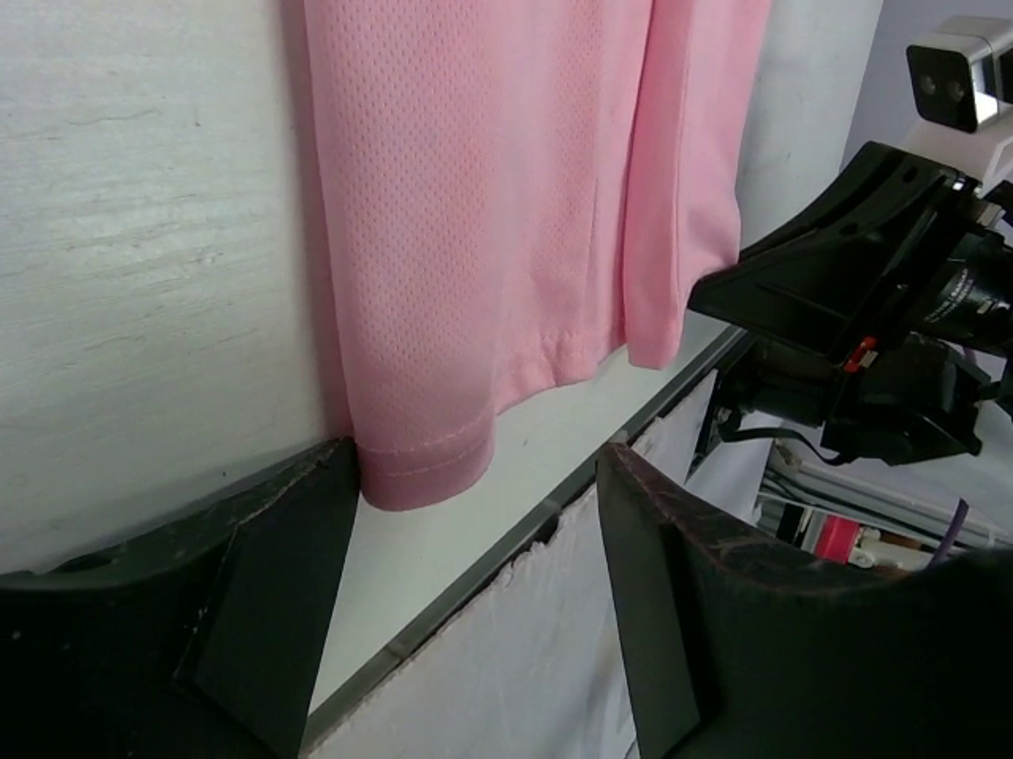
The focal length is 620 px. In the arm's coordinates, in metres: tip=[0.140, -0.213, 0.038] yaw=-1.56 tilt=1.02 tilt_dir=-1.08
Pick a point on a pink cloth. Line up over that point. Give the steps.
Pink cloth: pixel (529, 157)
Going straight down, the gripper lands at: (453, 447)
Offset right in the image: about 0.046 m
Offset up in the image: about 0.063 m
Image right, in the arm's axes = (cos(yaw), sin(yaw)) = (cos(-1.56), sin(-1.56)) = (0.011, -1.000)
Image up, in the arm's axes = (-sin(yaw), cos(yaw)) = (1.000, 0.011)
Move = offset right * image right + offset up * image up = 0.046 * (0.011, -1.000) + 0.063 * (1.000, 0.011) = (0.064, -0.045) m
Target = tip + move = (0.140, -0.213) + (0.064, -0.045) = (0.204, -0.258) m
Length of the move = sqrt(0.064^2 + (-0.045)^2) = 0.078 m
Lined up before the move (within 0.02 m)? 0.078 >= 0.02, so no
